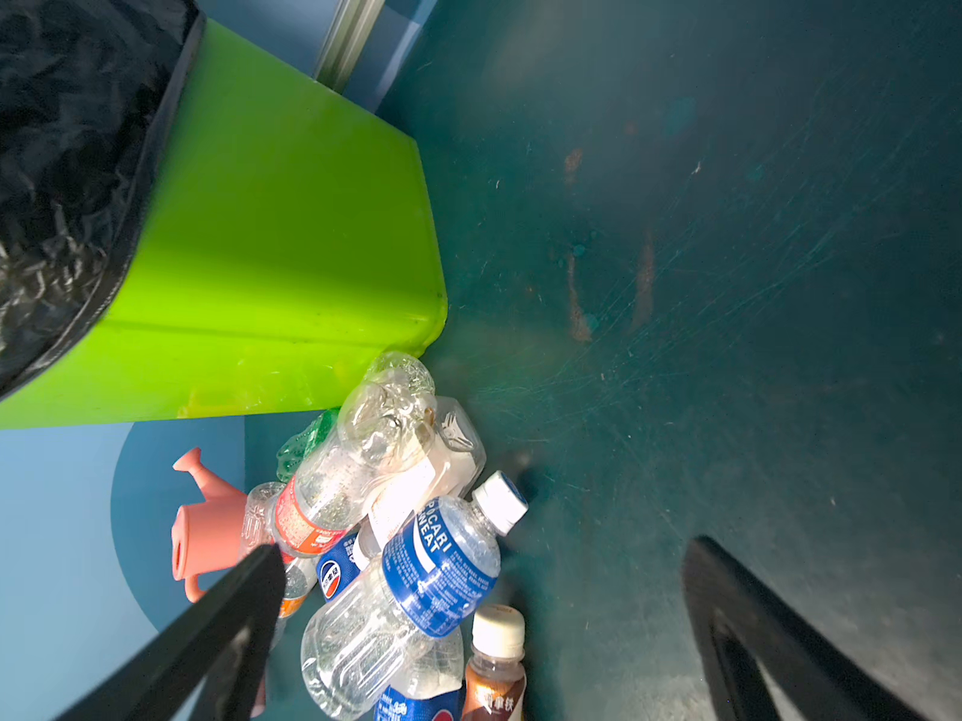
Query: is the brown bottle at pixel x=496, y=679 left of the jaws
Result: no
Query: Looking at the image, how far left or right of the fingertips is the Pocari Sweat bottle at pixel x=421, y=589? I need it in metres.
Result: 0.026 metres left
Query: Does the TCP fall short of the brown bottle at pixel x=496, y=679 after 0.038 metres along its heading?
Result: yes
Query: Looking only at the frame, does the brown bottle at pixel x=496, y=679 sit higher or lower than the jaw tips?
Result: lower
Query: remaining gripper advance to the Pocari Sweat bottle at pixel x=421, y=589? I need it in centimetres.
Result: 8.2 centimetres
